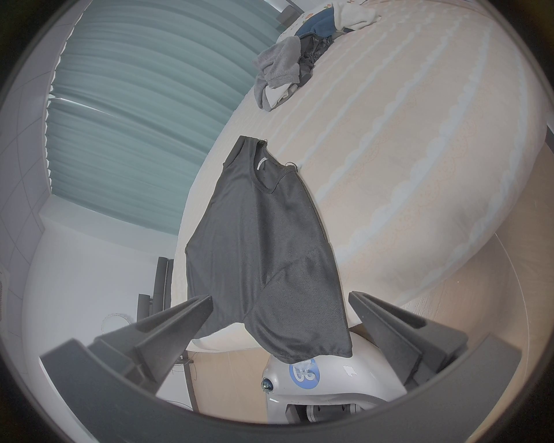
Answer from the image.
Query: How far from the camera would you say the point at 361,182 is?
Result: about 5.7 inches
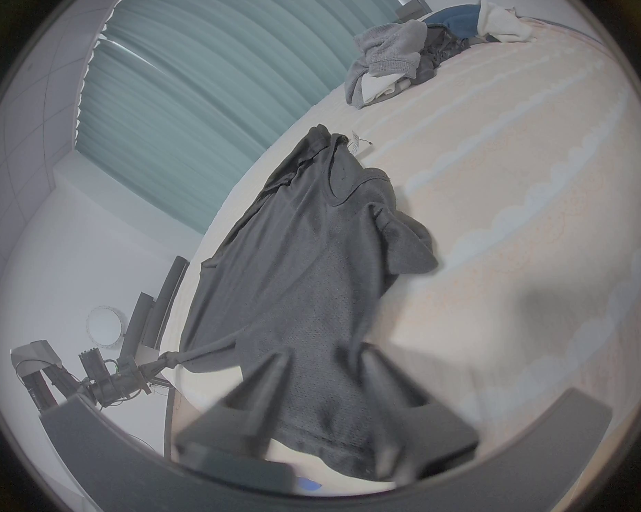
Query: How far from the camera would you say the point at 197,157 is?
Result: about 56.7 inches
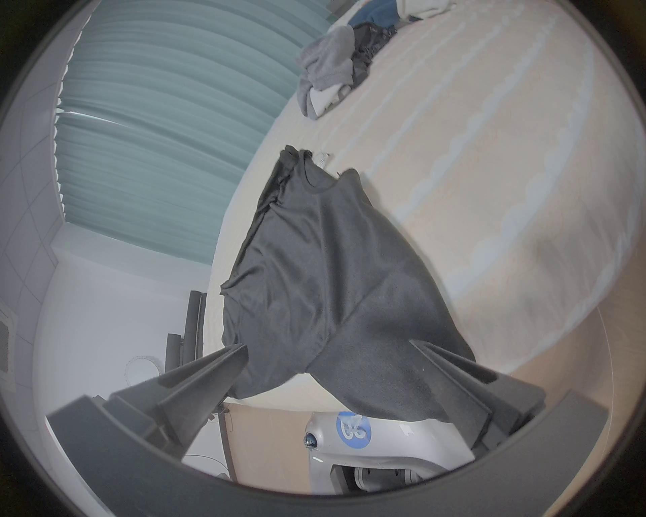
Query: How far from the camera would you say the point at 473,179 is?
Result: about 3.8 inches
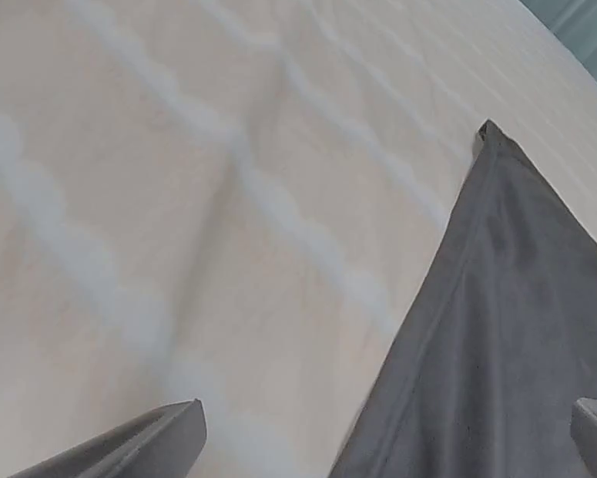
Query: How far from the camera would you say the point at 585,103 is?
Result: about 23.0 inches
